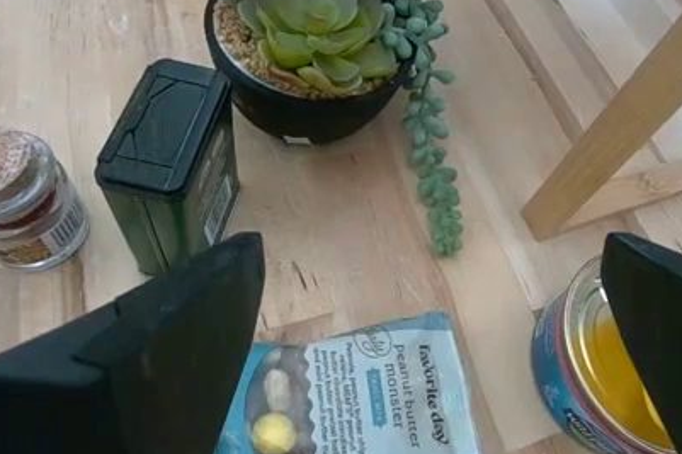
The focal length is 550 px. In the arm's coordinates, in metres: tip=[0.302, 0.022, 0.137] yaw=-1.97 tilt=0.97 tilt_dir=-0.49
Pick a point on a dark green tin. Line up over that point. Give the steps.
Dark green tin: pixel (169, 169)
Spot straight below the gripper: (368, 402)
Error right in the image ≈ -0.076 m
Error up in the image ≈ 0.059 m
Image right, in the arm's axes = (cos(yaw), sin(yaw)) = (cos(-1.97), sin(-1.97)) = (-0.389, -0.921)
Image up, in the arm's axes = (-sin(yaw), cos(yaw)) = (0.921, -0.389)
Move = error right × image right + error up × image up = -0.076 × (-0.389, -0.921) + 0.059 × (0.921, -0.389) = (0.084, 0.047) m
Goal = tip + move = (0.302, 0.022) + (0.084, 0.047) = (0.386, 0.069) m
Length of the move = √(0.084² + 0.047²) = 0.096 m
Lined up before moving (within 0.02 m)? 0.096 ≥ 0.02, so no
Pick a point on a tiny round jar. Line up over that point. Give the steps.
Tiny round jar: pixel (2, 186)
Spot straight below the gripper: (368, 402)
Error right in the image ≈ -0.139 m
Error up in the image ≈ 0.060 m
Image right, in the arm's axes = (cos(yaw), sin(yaw)) = (cos(-1.97), sin(-1.97)) = (-0.389, -0.921)
Image up, in the arm's axes = (-sin(yaw), cos(yaw)) = (0.921, -0.389)
Move = error right × image right + error up × image up = -0.139 × (-0.389, -0.921) + 0.060 × (0.921, -0.389) = (0.109, 0.105) m
Goal = tip + move = (0.302, 0.022) + (0.109, 0.105) = (0.411, 0.127) m
Length of the move = √(0.109² + 0.105²) = 0.151 m
Lined up before moving (within 0.02 m)? 0.151 ≥ 0.02, so no
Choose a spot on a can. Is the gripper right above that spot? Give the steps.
Can: pixel (591, 390)
Spot straight below the gripper: (368, 402)
Error right in the image ≈ 0.088 m
Error up in the image ≈ 0.005 m
Image right, in the arm's axes = (cos(yaw), sin(yaw)) = (cos(-1.97), sin(-1.97)) = (-0.389, -0.921)
Image up, in the arm's axes = (-sin(yaw), cos(yaw)) = (0.921, -0.389)
Move = error right × image right + error up × image up = 0.088 × (-0.389, -0.921) + 0.005 × (0.921, -0.389) = (-0.030, -0.083) m
Goal = tip + move = (0.302, 0.022) + (-0.030, -0.083) = (0.272, -0.061) m
Length of the move = √((-0.030)² + (-0.083)²) = 0.088 m
Lined up (within 0.02 m)? 0.088 ≥ 0.02, so no
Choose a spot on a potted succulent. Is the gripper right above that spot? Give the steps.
Potted succulent: pixel (323, 26)
Spot straight below the gripper: (368, 402)
Error right in the image ≈ -0.029 m
Error up in the image ≈ 0.142 m
Image right, in the arm's axes = (cos(yaw), sin(yaw)) = (cos(-1.97), sin(-1.97)) = (-0.389, -0.921)
Image up, in the arm's axes = (-sin(yaw), cos(yaw)) = (0.921, -0.389)
Move = error right × image right + error up × image up = -0.029 × (-0.389, -0.921) + 0.142 × (0.921, -0.389) = (0.142, -0.029) m
Goal = tip + move = (0.302, 0.022) + (0.142, -0.029) = (0.444, -0.007) m
Length of the move = √(0.142² + (-0.029)²) = 0.145 m
Lined up (within 0.02 m)? 0.145 ≥ 0.02, so no
